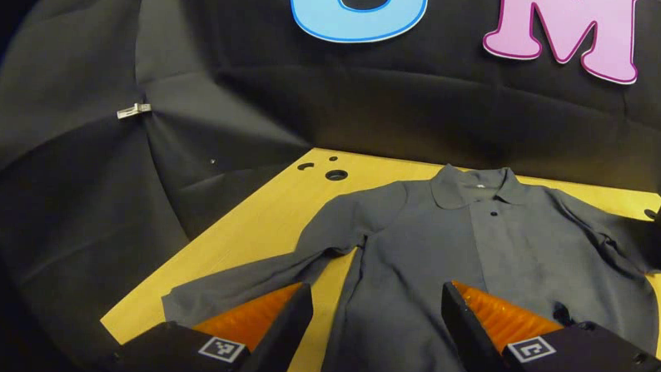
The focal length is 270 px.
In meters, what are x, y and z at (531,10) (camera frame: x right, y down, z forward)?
(0.337, -0.354, 0.267)

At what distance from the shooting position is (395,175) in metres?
0.59

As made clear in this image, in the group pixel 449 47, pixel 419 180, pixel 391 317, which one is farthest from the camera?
pixel 419 180

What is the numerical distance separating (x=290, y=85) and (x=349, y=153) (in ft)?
0.85

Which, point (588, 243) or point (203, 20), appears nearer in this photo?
point (588, 243)

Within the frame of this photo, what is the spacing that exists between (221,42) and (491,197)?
785mm

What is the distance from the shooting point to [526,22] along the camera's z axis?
288 mm

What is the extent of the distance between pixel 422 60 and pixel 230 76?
504 mm

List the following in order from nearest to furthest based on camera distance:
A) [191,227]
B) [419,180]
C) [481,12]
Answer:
[481,12]
[419,180]
[191,227]

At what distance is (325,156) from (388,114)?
227 millimetres

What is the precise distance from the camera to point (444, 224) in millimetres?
422

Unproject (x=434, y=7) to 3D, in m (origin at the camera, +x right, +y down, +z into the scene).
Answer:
(0.172, -0.368, 0.355)

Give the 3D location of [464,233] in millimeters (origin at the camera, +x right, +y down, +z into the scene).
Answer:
(216, 93, 394)

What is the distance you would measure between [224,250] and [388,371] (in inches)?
12.71

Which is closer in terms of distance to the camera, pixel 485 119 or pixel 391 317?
pixel 391 317

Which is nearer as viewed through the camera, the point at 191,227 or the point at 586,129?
the point at 586,129

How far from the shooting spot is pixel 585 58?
264 mm

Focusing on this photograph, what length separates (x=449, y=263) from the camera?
1.112 feet

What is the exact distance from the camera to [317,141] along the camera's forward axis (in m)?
0.71

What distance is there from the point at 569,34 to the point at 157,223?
3.582ft

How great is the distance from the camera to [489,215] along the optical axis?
42.3cm

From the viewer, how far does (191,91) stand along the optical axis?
0.64 m

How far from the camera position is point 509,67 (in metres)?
0.37
